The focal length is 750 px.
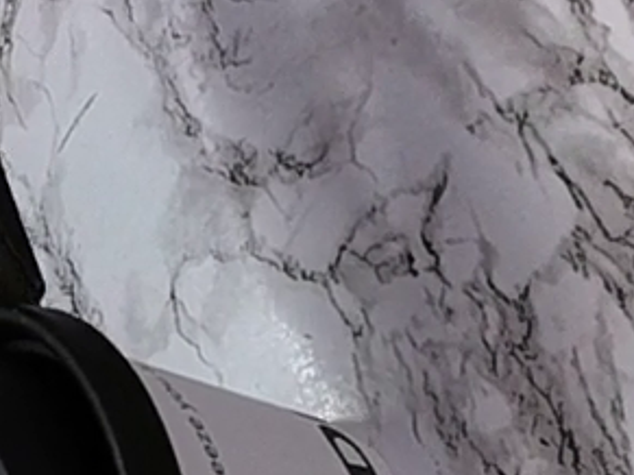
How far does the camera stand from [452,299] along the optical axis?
0.638 feet

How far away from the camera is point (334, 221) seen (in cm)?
22.0

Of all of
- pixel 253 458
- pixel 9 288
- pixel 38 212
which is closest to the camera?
pixel 253 458

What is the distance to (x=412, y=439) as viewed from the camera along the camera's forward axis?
19.0cm

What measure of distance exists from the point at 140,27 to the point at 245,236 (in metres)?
0.12

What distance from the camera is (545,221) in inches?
7.35

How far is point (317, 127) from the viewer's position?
233 mm

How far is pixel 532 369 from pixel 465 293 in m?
0.03

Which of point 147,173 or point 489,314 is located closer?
point 489,314

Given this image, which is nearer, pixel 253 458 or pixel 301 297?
pixel 253 458

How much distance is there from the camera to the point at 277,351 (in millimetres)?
219

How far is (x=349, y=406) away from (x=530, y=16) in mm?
121

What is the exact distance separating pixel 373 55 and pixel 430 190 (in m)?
0.05

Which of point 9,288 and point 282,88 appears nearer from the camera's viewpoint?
point 9,288

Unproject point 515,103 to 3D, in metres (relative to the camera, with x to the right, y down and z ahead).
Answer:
(0.054, -0.037, 0.200)

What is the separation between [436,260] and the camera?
0.20m

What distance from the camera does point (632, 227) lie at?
0.17 metres

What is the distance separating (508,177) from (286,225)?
0.230 feet

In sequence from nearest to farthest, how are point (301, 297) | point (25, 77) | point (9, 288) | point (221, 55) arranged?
point (9, 288)
point (301, 297)
point (221, 55)
point (25, 77)

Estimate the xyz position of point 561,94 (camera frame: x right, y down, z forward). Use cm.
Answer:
(6.5, -3.9, 19.3)

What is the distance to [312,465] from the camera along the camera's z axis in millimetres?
146

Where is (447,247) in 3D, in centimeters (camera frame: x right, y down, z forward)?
(3.5, 0.2, 19.9)
